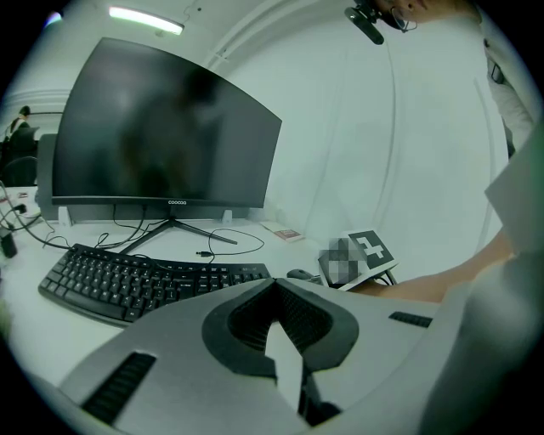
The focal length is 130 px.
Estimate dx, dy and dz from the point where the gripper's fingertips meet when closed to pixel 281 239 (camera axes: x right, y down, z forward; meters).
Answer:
(0.028, 0.038, 0.412)

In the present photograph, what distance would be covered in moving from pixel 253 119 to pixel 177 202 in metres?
0.323

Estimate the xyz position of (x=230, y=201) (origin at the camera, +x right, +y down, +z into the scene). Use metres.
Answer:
(-0.130, -0.047, 0.382)

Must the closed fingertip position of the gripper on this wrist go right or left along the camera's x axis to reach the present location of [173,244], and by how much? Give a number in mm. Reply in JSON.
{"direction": "left", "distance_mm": 257}

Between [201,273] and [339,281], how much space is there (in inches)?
8.64

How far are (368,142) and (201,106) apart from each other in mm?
623

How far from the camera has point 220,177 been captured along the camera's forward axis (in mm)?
330

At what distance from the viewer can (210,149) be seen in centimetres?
28.0

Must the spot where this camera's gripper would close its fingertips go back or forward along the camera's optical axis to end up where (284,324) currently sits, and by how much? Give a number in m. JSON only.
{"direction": "back", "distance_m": 0.022}

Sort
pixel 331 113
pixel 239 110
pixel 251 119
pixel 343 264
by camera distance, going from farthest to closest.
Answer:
pixel 331 113, pixel 251 119, pixel 239 110, pixel 343 264

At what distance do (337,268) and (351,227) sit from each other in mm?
428

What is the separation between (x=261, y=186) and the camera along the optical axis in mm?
458

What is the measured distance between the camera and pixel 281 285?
93mm

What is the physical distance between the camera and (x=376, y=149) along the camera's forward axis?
16.39 inches

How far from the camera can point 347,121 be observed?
48.5cm

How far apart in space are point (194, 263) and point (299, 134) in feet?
2.545

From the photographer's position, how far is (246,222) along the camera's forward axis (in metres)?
0.596

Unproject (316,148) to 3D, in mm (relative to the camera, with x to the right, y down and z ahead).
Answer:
(223, -354, 594)

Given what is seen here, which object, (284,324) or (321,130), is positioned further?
(321,130)

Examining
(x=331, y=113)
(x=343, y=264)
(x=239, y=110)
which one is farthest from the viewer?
(x=331, y=113)

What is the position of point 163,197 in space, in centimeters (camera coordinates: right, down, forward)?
(-24.4, -4.4, 23.4)

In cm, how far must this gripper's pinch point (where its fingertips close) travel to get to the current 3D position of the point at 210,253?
24.7

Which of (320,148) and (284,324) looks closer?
(284,324)

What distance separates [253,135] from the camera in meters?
0.359

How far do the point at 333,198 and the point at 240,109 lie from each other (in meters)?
0.496

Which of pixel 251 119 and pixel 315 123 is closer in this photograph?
pixel 251 119

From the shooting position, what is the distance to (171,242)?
27.4 centimetres
